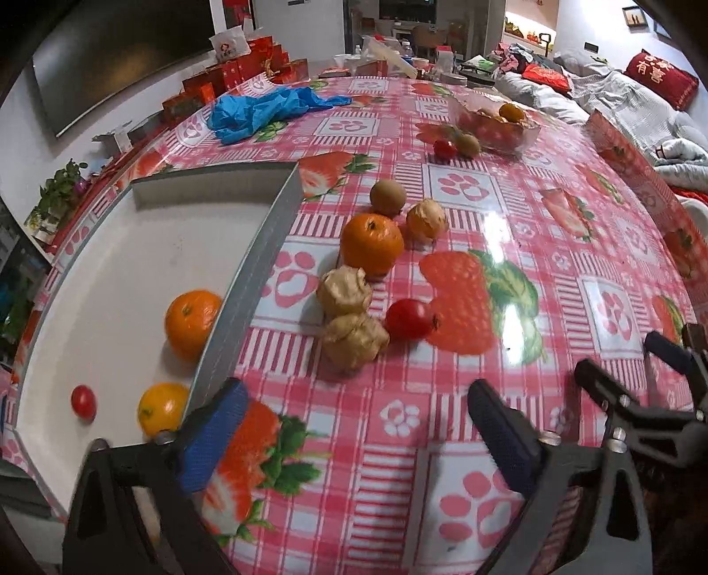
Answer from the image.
**Question:** What's the grasp width for the small red tomato near (409, 318)?
A) 25 mm B) 13 mm
**Answer:** A

**Question:** What's the range from the camera to the small red tomato near (409, 318)?
A) 131 mm B) 238 mm
**Answer:** A

